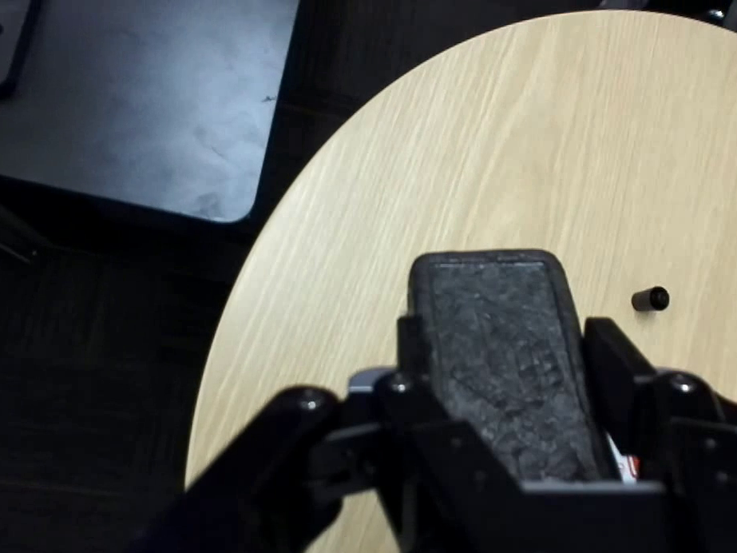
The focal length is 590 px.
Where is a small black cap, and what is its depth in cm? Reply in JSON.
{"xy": [651, 300], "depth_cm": 43.3}
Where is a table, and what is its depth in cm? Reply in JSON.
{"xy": [719, 159], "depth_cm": 49.7}
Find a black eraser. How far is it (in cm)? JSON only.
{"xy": [499, 356], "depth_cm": 15.6}
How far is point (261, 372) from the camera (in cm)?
38.0
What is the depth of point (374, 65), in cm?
124.3
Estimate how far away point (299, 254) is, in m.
0.397
